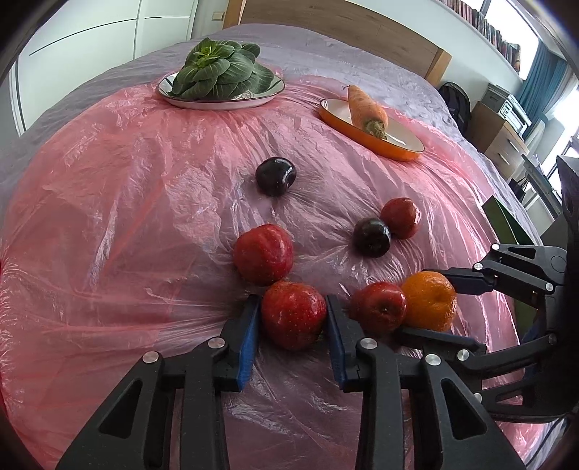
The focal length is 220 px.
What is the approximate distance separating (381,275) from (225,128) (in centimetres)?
18.0

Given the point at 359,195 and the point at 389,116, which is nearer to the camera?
the point at 359,195

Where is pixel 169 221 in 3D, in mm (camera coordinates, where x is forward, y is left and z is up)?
(110, 67, 13)

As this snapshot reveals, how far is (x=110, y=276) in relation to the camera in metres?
0.08

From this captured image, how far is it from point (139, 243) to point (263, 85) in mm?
254

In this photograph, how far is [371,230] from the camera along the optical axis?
0.449 feet

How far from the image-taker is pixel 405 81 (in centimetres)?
82.8

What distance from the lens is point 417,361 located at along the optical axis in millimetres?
67

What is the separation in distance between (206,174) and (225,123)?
0.280ft

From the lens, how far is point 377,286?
0.11 meters

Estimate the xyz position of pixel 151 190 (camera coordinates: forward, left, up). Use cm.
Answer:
(11.5, 8.6, 3.3)

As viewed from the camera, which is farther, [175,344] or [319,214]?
[319,214]

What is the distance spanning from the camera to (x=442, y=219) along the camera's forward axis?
16.5 centimetres

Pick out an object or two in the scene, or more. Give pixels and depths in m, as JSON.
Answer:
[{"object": "pink plastic sheet", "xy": [108, 216], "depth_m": 0.097}, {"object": "white plate", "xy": [220, 103], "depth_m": 0.206}, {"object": "red apple", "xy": [293, 318], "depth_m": 0.094}, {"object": "carrot", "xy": [367, 108], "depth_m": 0.236}, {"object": "orange dish", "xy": [398, 148], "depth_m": 0.233}]

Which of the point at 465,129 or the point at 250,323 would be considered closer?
the point at 250,323

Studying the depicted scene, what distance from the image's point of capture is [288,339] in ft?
0.31

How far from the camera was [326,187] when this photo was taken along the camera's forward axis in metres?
0.17

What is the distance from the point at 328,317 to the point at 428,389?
0.06m
